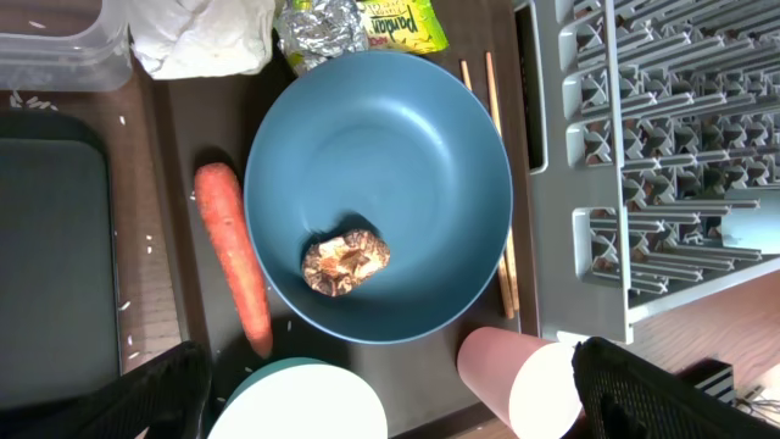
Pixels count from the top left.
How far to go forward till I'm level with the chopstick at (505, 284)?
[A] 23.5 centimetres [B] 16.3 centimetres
[A]
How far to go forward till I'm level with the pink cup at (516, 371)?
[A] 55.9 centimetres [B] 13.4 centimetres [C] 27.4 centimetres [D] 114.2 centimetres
[B]
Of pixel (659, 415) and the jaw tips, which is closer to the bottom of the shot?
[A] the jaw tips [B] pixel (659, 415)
[B]
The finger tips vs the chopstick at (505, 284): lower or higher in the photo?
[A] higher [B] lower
[B]
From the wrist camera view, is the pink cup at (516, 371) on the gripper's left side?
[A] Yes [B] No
[B]
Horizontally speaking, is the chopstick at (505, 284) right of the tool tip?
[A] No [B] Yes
[B]
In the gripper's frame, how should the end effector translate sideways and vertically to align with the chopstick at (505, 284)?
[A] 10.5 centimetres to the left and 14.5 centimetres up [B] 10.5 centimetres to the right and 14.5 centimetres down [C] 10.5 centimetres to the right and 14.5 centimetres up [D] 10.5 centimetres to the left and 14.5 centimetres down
[B]
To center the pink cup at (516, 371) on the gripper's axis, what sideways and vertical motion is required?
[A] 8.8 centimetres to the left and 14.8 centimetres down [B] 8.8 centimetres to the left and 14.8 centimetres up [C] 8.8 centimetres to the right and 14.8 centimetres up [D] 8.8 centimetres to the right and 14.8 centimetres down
[D]
